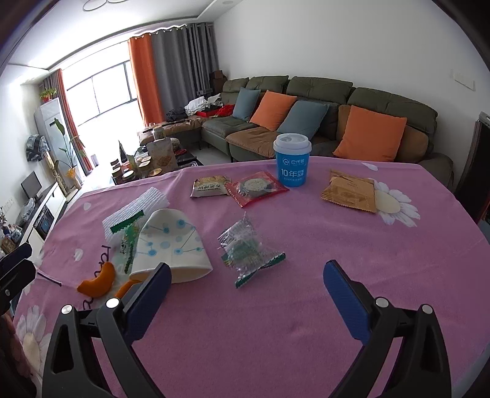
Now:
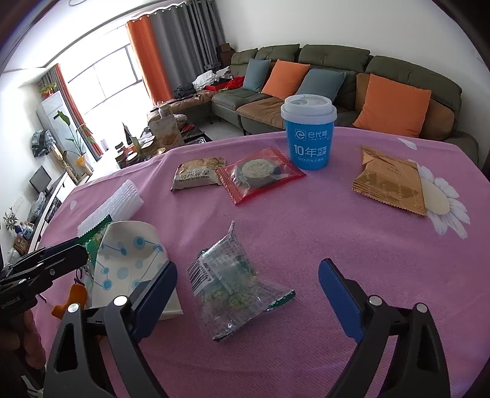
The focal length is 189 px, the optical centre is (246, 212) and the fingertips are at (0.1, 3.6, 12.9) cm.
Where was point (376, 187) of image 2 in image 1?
[337, 195]
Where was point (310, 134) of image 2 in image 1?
[292, 161]
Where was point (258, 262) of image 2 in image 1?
[260, 240]
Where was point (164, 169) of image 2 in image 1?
[181, 182]
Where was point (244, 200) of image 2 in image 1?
[247, 204]
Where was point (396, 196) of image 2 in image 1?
[353, 201]
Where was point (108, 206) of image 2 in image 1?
[136, 205]
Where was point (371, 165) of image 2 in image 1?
[335, 182]
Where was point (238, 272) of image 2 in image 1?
[252, 237]
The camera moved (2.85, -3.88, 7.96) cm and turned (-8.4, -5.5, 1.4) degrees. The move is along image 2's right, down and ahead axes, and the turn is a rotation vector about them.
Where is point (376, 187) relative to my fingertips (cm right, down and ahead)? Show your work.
Match in image 1: (337, 195)
Lens distortion: too large to triangulate
Estimated depth ~ 15.5 cm
Right of the camera ~ 13.0 cm
Down from the camera ~ -2.5 cm
From the fingertips = (right, down, depth) - fingertips = (13.0, -2.5, 15.5) - (0.1, 3.6, 12.9) = (12.9, -6.1, 2.6) cm
Between the fingers? no
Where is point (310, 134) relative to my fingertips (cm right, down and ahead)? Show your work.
Match in image 1: (292, 161)
Lens distortion: too large to triangulate
Estimated depth ~ 16.9 cm
Right of the camera ~ 6.4 cm
Down from the camera ~ -7.8 cm
From the fingertips = (right, down, depth) - fingertips = (6.4, -7.8, 16.9) - (0.1, 3.6, 12.9) = (6.3, -11.4, 4.0) cm
Between the fingers? no
